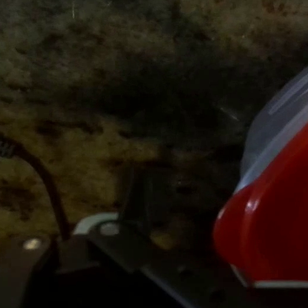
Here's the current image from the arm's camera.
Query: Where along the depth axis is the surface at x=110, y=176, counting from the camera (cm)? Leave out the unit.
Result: 26.8
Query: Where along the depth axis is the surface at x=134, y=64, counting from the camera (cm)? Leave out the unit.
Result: 23.7
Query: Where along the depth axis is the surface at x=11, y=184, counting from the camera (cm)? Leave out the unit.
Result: 26.3
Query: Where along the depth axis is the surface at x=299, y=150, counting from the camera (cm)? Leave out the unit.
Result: 17.1
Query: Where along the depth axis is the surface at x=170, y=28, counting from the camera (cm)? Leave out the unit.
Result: 22.9
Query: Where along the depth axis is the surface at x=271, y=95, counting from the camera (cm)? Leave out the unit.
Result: 25.4
